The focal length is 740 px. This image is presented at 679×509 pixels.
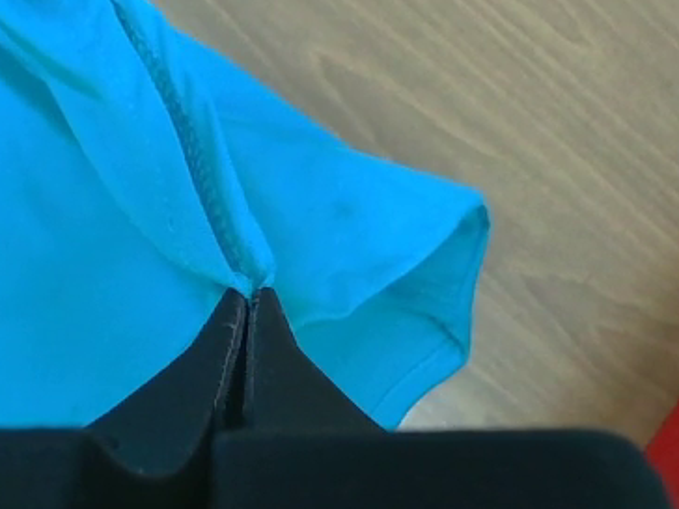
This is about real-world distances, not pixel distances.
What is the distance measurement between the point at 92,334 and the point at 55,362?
0.061ft

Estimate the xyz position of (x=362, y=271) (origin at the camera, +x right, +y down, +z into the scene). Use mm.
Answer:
(8, 6, 262)

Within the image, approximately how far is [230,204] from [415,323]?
141 millimetres

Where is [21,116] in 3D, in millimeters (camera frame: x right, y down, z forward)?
(-134, -58, 296)

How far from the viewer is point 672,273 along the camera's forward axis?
13.69 inches

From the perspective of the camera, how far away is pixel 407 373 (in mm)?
314

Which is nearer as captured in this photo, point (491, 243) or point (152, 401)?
point (152, 401)

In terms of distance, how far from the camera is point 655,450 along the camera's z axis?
1.078 feet

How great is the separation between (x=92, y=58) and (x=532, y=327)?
216 mm

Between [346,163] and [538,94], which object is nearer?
[346,163]

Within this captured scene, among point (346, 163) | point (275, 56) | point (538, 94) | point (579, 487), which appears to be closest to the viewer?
point (579, 487)

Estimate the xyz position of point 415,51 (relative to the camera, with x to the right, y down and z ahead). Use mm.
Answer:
(34, -93, 334)

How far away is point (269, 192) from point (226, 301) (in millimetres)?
126

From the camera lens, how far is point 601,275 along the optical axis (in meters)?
0.34

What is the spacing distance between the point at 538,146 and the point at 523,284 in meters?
0.06

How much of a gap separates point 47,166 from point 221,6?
0.342ft

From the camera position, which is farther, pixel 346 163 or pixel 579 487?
pixel 346 163

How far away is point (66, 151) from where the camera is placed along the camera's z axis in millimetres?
299

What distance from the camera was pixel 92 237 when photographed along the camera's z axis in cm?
29.9

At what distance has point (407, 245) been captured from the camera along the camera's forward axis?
26.5cm

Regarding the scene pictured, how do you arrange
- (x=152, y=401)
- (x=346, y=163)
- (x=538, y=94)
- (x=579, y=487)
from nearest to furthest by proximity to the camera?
(x=579, y=487), (x=152, y=401), (x=346, y=163), (x=538, y=94)

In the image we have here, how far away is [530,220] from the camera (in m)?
0.34

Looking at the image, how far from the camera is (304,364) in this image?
0.10m
